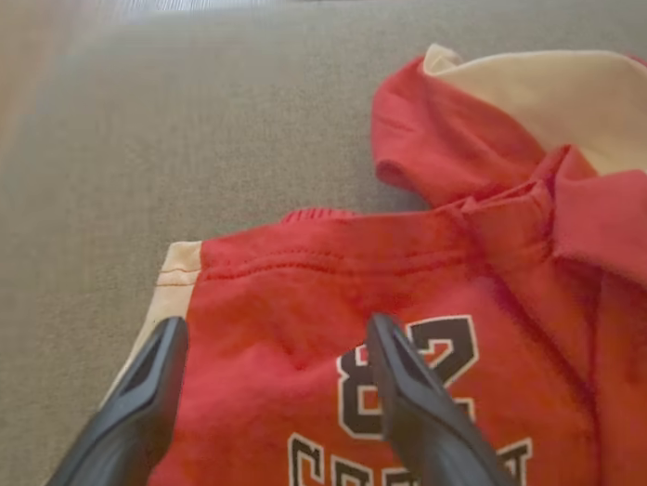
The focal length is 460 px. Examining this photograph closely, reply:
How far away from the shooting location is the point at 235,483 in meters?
0.10

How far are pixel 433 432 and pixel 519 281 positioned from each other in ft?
0.19

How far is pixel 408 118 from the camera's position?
0.16 m

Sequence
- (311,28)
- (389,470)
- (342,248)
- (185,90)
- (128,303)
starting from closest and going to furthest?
(389,470), (342,248), (128,303), (185,90), (311,28)

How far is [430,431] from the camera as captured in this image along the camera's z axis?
7.4 centimetres

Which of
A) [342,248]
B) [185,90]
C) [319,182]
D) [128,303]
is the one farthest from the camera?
[185,90]

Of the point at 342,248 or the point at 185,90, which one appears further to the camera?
the point at 185,90

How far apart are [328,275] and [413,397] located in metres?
0.06

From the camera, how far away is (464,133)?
0.480ft

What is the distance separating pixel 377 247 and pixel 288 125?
9.8cm

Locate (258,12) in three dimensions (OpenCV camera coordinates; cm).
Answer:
(-3.6, -12.7, 26.2)

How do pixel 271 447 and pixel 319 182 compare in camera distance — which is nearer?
pixel 271 447

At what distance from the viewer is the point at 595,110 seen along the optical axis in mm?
143

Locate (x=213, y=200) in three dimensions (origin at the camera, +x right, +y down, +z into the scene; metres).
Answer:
(-0.045, -0.017, 0.184)

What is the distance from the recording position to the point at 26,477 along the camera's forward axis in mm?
131

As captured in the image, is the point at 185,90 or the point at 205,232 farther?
the point at 185,90

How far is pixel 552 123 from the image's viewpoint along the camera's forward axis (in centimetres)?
14.6

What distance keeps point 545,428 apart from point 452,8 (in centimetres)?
22.8

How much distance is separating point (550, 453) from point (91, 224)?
177 millimetres

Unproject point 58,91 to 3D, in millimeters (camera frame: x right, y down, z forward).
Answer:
(-141, -81, 236)

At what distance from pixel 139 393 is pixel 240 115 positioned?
158mm

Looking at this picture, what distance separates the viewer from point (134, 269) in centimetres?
16.9

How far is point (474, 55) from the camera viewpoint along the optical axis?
0.767 ft
